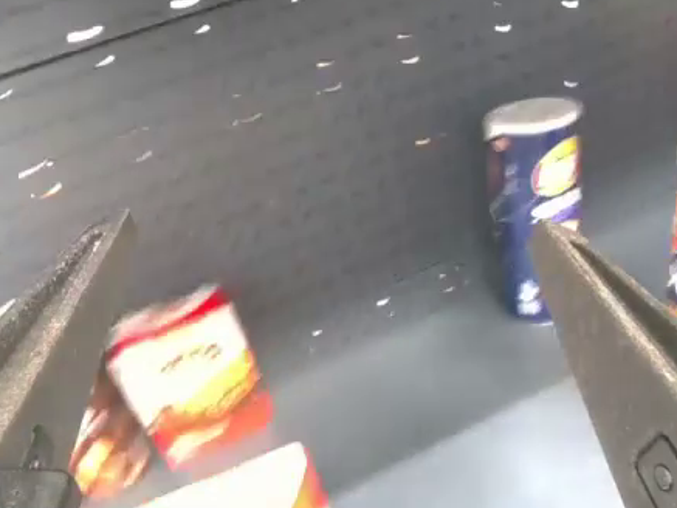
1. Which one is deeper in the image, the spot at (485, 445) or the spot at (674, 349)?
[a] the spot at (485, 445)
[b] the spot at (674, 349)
a
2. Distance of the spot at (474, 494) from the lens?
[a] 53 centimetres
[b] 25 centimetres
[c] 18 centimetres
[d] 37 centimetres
d
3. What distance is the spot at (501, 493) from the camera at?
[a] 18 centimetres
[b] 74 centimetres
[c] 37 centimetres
c
